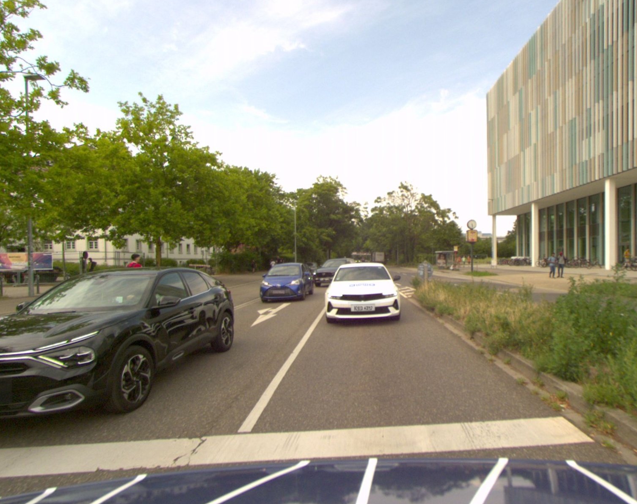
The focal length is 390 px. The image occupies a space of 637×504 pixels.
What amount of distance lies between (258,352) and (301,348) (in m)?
0.81

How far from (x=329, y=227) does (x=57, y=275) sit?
4342 centimetres

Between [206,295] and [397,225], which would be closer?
[206,295]

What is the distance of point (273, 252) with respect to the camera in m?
67.3

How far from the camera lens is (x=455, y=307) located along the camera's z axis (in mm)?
8875

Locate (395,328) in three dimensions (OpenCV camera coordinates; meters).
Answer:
(1.94, 1.85, 9.15)

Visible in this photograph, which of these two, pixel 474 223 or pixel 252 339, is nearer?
pixel 252 339

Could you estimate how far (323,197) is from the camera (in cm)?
6576

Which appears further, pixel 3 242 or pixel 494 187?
pixel 494 187

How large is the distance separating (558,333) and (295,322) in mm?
7240

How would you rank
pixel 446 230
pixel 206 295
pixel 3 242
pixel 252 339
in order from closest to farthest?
1. pixel 206 295
2. pixel 252 339
3. pixel 3 242
4. pixel 446 230

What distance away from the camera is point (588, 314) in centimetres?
473

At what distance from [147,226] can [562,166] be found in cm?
3809

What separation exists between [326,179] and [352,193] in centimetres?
1267

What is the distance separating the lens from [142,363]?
464cm

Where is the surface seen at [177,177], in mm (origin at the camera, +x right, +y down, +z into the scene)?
(-8338, -4532, 25328)

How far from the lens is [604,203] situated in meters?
37.0

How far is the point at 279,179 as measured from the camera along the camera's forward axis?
5950 centimetres

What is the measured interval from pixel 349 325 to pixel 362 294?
3.76 feet

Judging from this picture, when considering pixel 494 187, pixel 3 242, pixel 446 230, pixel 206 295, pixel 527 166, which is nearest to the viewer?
pixel 206 295

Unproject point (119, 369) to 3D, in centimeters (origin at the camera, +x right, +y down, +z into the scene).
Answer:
(-200, 122, 429)

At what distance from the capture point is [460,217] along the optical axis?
67049 mm

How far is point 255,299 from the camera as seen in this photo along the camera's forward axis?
17.8 metres
